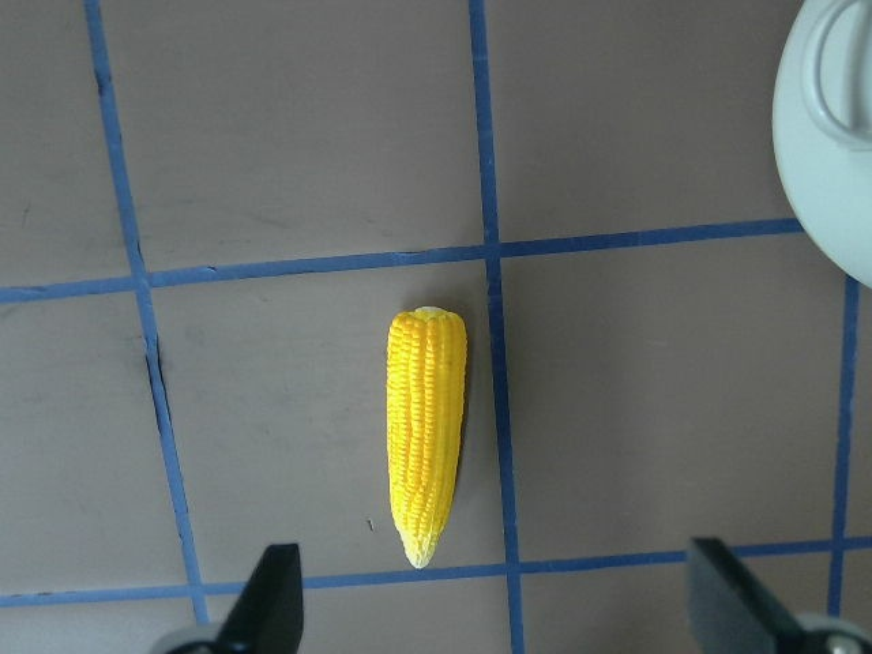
The sideways correction needed to align the end effector with the corn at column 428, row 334 is 0.020 m left.
For pointing at the corn, the required shift in the wrist image is up.
Looking through the camera, the corn is about 0.389 m away.
